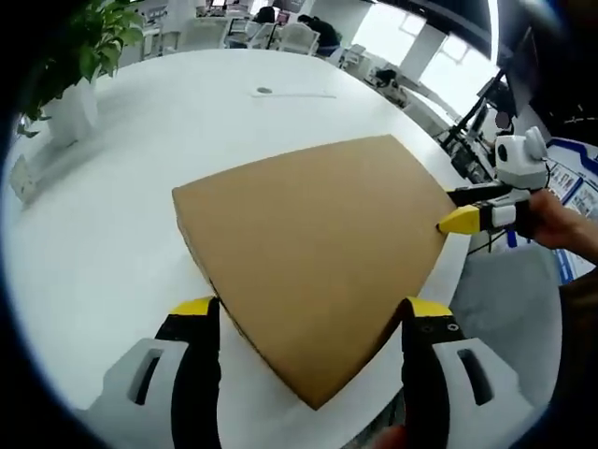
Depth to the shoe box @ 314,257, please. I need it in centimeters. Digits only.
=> 11.3
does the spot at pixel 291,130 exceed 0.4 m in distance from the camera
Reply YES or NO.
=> NO
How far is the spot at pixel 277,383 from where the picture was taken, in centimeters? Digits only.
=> 13.3
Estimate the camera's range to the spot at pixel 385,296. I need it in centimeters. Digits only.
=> 11.3
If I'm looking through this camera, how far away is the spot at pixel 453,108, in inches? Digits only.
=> 128.3
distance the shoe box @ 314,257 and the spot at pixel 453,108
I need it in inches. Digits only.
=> 212.7
